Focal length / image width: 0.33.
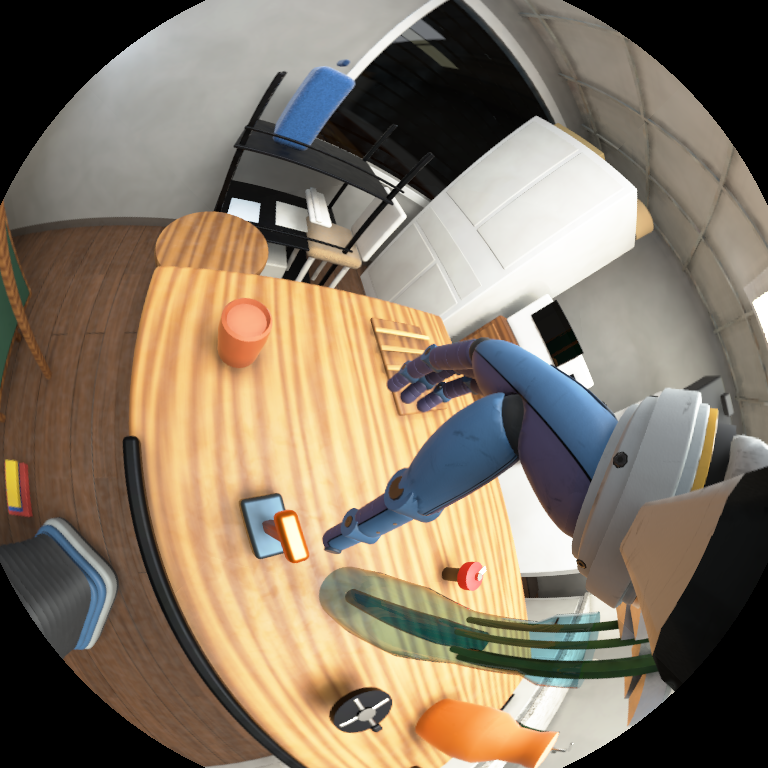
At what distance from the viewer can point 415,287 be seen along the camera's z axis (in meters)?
1.751

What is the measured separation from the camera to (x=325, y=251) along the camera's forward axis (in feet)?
4.050

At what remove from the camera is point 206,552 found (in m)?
0.254

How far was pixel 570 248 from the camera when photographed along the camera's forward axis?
1037mm

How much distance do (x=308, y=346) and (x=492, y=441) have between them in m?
0.500

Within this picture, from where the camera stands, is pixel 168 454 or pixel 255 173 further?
pixel 255 173

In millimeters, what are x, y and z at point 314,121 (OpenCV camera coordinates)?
(-282, -1066, 612)

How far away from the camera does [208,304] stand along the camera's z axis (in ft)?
1.337

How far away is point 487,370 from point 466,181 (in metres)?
1.953

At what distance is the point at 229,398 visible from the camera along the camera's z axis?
1.245ft

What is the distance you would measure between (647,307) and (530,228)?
1.494 m

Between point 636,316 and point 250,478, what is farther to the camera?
point 636,316

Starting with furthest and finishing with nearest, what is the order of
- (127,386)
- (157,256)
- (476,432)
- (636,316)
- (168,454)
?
(636,316), (127,386), (157,256), (168,454), (476,432)

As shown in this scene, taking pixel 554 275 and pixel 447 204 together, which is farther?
pixel 447 204

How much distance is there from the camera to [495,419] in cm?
7.9

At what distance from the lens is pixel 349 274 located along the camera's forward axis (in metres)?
2.193

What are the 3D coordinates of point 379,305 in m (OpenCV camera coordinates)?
(-0.014, -0.236, 0.742)

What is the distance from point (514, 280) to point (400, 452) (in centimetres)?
128.2

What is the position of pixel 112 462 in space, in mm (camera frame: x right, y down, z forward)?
(-1227, 355, 638)

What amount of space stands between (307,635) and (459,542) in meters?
0.439

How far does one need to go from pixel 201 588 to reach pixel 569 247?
1.882 meters

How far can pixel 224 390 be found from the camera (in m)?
0.378

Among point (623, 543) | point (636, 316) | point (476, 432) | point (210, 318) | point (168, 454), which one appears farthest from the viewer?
point (636, 316)
